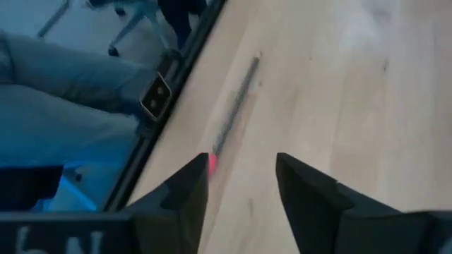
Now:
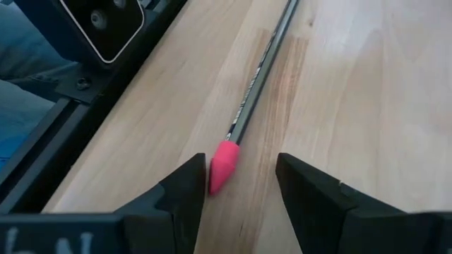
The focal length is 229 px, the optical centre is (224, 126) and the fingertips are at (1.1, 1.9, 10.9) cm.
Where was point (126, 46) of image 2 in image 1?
[164, 110]
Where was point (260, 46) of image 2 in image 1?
[231, 101]
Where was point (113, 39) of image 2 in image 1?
[159, 108]
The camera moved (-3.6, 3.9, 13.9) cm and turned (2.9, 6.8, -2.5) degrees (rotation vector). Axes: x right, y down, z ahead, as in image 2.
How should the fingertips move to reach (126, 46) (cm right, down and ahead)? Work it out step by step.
In image 1: (164, 110)
Lens distortion: small
Corrected for the turn = (164, 110) rotated by (-2.9, -6.8, 2.5) degrees = (135, 118)
Shift in y = 118 - 46 = 72 px
Pixels from centre = 118 - 126 = -8 px
Depth = (focal length * move down - pixels from centre * move ahead) / shift = (229 * 3.9 - (-8) * 13.9) / 72 = (893.1 - (-111.2)) / 72 = 1004.3 / 72 = 13.9 cm
Right of the camera = (x - centre x) * depth / focal length = (126 - 224) * 13.9 / 229 = -5.9 cm
Down from the camera = (y - centre y) * depth / focal length = (46 - 126) * 13.9 / 229 = -4.9 cm
From the fingertips = (right, down, depth) - fingertips = (-5.9, -4.9, 13.9) - (1.1, 1.9, 10.9) = (-7.0, -6.8, 3.0) cm
Between the fingers? no
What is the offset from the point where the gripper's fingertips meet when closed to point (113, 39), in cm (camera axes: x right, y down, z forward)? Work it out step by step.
In image 1: (159, 108)
Lens distortion: small
Corrected for the turn = (159, 108) rotated by (-2.9, -6.8, 2.5) degrees = (129, 116)
Shift in y = 116 - 39 = 77 px
Pixels from centre = 116 - 126 = -10 px
Depth = (focal length * move down - pixels from centre * move ahead) / shift = (229 * 3.9 - (-10) * 13.9) / 77 = (893.1 - (-139)) / 77 = 1032.1 / 77 = 13.4 cm
Right of the camera ~ -6.6 cm
Down from the camera ~ -5.2 cm
From the fingertips = (right, down, depth) - fingertips = (-6.6, -5.2, 13.4) - (1.1, 1.9, 10.9) = (-7.7, -7.1, 2.5) cm
Between the fingers? no
